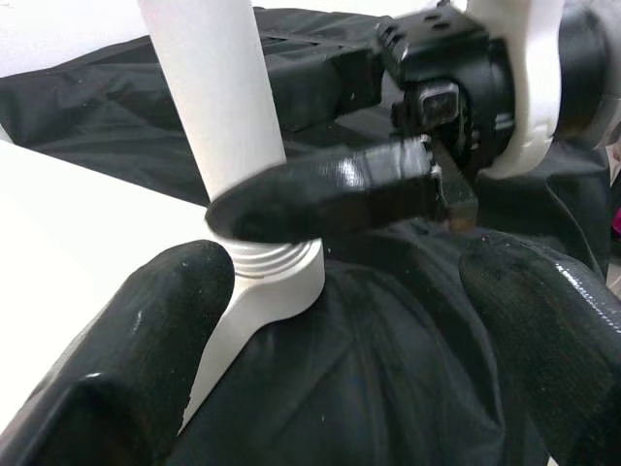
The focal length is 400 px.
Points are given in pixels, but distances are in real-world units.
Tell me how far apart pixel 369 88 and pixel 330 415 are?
0.14 meters

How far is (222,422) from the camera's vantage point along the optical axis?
0.17m

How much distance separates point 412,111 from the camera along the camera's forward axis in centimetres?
12.4

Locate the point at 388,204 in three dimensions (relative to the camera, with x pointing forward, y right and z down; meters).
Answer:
(0.107, 0.020, -0.008)

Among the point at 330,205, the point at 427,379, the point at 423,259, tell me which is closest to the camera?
the point at 330,205

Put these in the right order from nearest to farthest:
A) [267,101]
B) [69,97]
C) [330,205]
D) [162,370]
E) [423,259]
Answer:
[162,370], [330,205], [267,101], [423,259], [69,97]

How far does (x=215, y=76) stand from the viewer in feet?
0.41

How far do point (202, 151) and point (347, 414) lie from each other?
126mm

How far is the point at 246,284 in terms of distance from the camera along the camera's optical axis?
17.5cm

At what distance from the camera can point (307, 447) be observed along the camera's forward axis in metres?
0.17

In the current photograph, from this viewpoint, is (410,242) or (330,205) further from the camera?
(410,242)

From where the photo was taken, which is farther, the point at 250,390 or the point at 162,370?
the point at 250,390

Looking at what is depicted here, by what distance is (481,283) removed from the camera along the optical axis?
87mm

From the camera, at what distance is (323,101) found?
161mm

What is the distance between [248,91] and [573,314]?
4.40 inches

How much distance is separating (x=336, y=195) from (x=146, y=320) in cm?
5.6

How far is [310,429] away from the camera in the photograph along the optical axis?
0.17m

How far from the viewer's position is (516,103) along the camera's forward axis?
117 mm

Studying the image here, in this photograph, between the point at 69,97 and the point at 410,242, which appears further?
the point at 69,97

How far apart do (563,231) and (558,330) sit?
0.20 meters

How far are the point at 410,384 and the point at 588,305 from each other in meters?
0.13

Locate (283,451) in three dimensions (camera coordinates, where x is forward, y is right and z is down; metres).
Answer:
(0.165, -0.013, 0.092)

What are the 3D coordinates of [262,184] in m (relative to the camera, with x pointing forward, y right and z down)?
(0.108, -0.014, -0.013)
